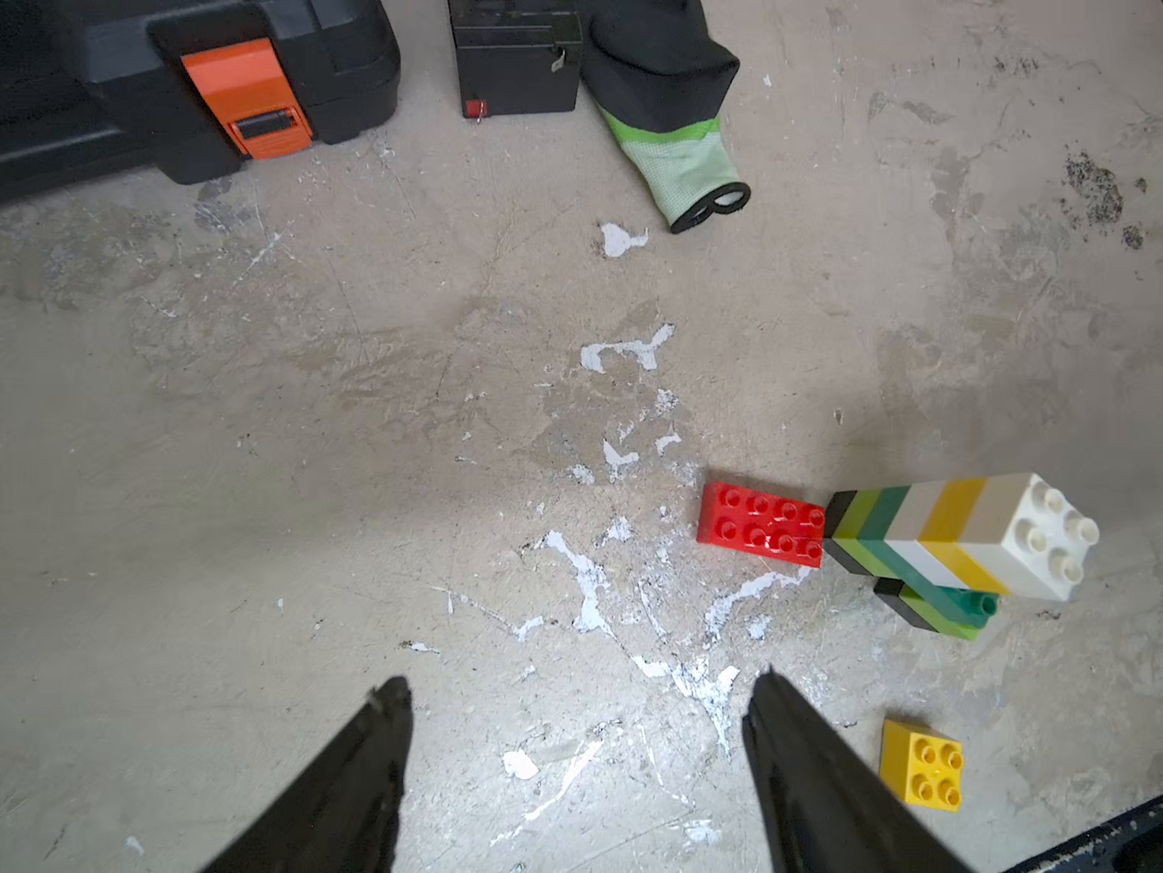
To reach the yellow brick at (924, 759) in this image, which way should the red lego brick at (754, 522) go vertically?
down
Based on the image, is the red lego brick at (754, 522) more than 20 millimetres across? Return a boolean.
true
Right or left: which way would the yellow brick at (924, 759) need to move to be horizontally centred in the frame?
left
